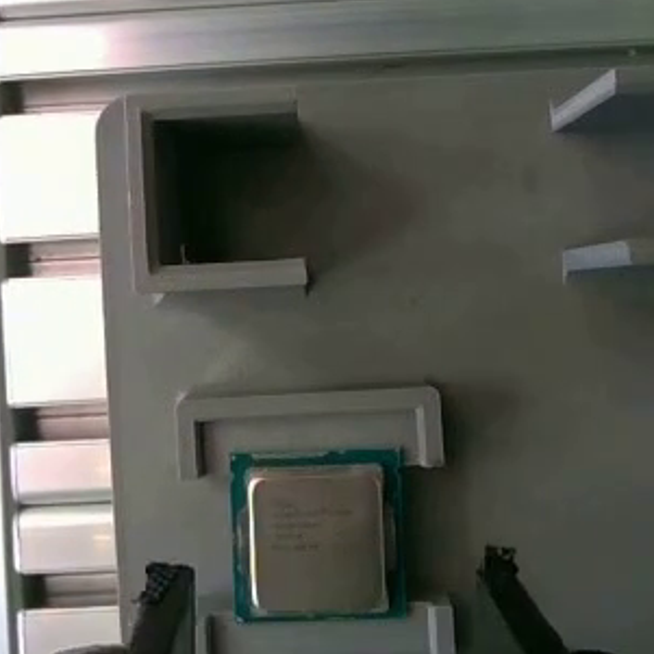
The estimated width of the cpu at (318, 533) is 3.7 cm.
